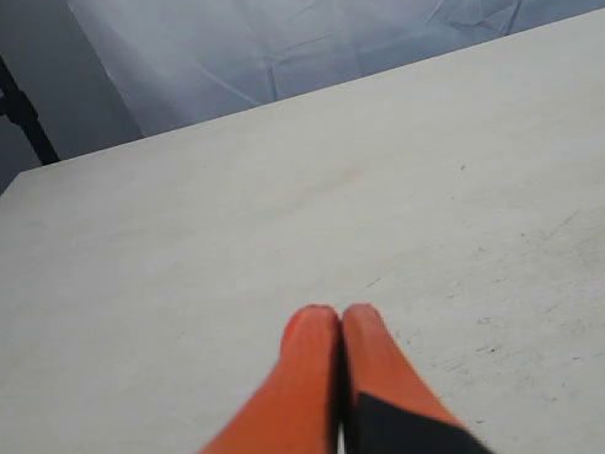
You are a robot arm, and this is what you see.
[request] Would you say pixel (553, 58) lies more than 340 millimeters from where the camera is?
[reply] Yes.
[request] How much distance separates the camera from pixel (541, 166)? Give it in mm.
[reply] 443 millimeters.
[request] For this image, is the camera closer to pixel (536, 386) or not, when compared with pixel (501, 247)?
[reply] Yes.
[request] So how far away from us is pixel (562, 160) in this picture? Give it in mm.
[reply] 442 millimeters.
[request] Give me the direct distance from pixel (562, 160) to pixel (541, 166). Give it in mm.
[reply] 16 millimeters.
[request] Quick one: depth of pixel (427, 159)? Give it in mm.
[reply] 499 millimeters.
